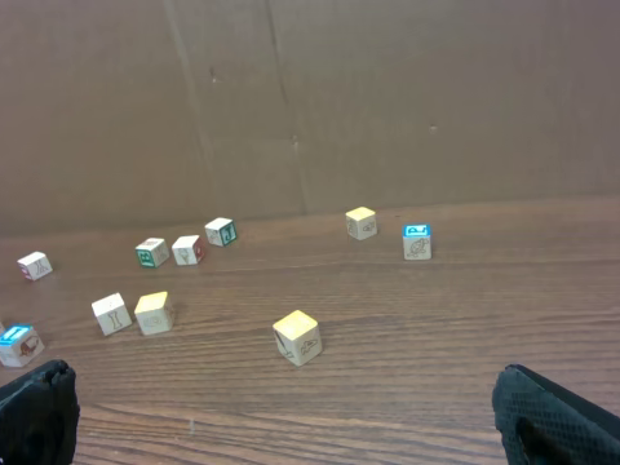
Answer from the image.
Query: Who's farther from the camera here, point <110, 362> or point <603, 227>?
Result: Point <603, 227>.
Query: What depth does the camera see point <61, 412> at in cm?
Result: Approximately 8.6 cm.
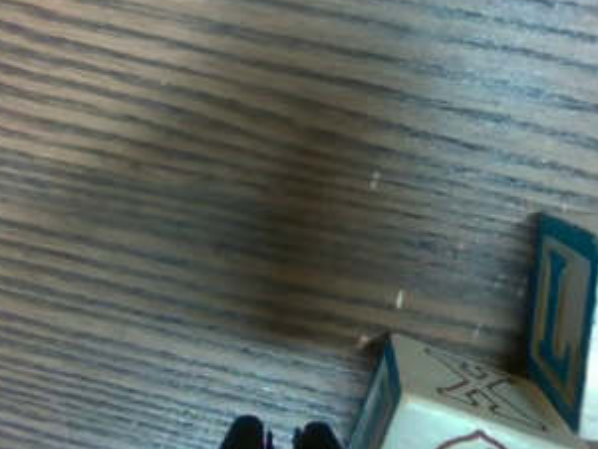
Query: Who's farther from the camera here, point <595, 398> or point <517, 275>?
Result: Point <517, 275>.
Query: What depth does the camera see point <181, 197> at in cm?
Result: Approximately 12.1 cm.
